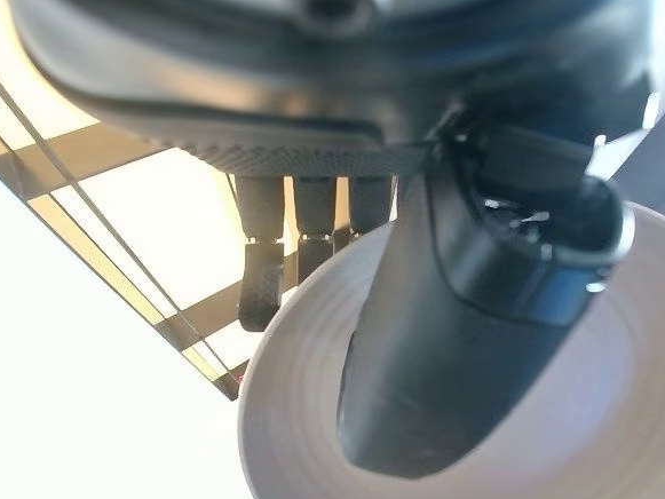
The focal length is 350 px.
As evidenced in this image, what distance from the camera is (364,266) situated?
0.119 meters

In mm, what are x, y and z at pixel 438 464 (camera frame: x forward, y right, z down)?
(94, 30, 61)

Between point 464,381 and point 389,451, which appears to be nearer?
point 464,381

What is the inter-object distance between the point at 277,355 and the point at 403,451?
5.4 cm

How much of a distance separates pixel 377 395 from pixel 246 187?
7.7 centimetres

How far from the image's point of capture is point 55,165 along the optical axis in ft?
1.809

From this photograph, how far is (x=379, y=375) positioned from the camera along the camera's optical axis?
8.1cm

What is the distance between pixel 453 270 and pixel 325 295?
70 mm

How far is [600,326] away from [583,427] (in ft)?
0.176

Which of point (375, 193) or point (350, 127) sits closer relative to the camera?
point (350, 127)

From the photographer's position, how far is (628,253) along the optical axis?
0.107 meters

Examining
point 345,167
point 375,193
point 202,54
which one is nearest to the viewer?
point 202,54

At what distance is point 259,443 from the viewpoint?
12.9 cm

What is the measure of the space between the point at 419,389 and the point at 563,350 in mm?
108

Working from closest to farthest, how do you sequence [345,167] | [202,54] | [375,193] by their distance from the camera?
1. [202,54]
2. [345,167]
3. [375,193]

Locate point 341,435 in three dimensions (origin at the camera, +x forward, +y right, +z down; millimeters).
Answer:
(108, 3, 60)

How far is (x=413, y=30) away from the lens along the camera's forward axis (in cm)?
4.6

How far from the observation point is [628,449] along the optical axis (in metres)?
0.143

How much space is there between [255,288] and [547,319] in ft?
0.341

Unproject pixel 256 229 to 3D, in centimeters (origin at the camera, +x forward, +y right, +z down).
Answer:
(13.2, -2.8, -0.7)

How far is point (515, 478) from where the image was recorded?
0.158m

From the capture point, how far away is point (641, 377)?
0.137m

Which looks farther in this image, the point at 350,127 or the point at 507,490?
the point at 507,490
